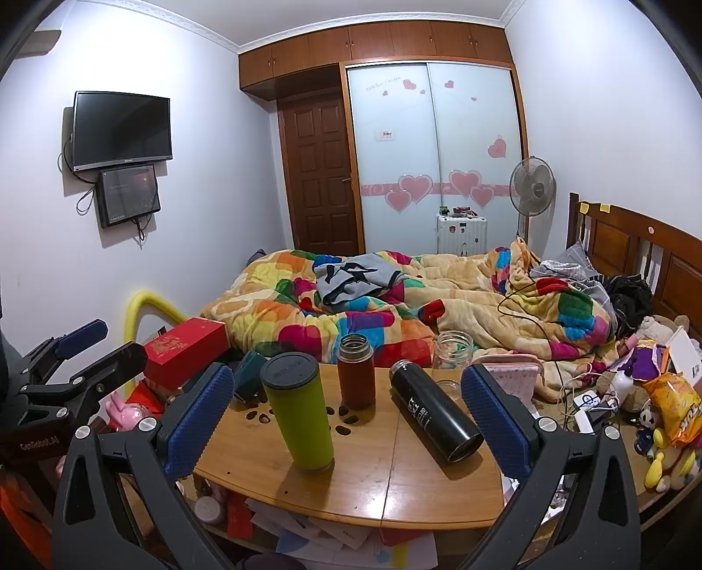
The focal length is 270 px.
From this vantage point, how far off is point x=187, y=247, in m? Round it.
Its depth is about 1.64 m.
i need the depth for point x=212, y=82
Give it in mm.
Depth: 1576 mm.
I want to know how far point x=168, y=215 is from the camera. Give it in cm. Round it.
I'd say 143 cm.
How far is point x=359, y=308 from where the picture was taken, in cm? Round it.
Depth: 93 cm.
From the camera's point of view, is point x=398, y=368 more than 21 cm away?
Yes
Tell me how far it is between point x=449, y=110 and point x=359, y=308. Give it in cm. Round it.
roughly 199 cm
